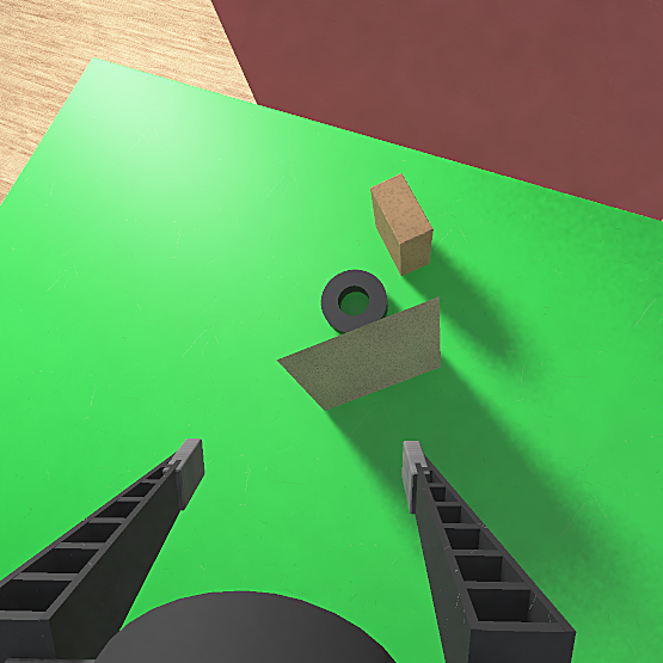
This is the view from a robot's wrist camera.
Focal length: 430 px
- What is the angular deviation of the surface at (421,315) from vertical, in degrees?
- 12°
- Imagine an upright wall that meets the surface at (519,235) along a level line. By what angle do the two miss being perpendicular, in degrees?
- 0°
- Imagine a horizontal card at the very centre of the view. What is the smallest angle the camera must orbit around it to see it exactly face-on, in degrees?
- 17°
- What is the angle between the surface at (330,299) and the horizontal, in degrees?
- 0°
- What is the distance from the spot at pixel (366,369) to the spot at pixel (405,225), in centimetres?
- 13 centimetres
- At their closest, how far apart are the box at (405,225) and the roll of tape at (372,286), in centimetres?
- 2 centimetres
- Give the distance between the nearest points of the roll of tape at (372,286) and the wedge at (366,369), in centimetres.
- 3 centimetres
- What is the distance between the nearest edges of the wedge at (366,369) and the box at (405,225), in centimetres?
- 7 centimetres
